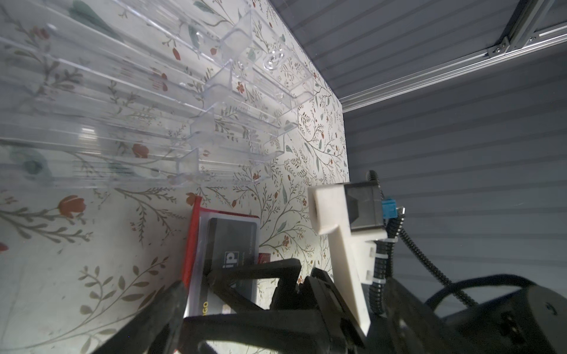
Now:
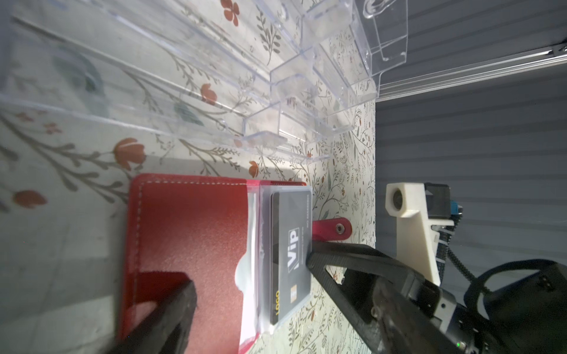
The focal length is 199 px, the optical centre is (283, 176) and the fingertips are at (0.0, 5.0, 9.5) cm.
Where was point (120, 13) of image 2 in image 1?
[56, 112]
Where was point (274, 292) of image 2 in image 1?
[201, 303]
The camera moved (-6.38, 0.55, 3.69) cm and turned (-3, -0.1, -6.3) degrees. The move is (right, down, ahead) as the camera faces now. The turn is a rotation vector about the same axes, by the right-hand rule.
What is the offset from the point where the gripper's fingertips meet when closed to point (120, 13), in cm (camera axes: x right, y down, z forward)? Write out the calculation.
In image 1: (56, 112)
Lens distortion: small, but non-square pixels can throw off triangulation
Depth ≈ 8.1 cm
Right of the camera ≈ -6.6 cm
Down from the camera ≈ -6.2 cm
From the fingertips = (right, down, depth) − fingertips = (-6.6, -6.2, 8.1) − (0.0, 5.0, 9.5) = (-6.6, -11.2, -1.4) cm
Between the fingers? no
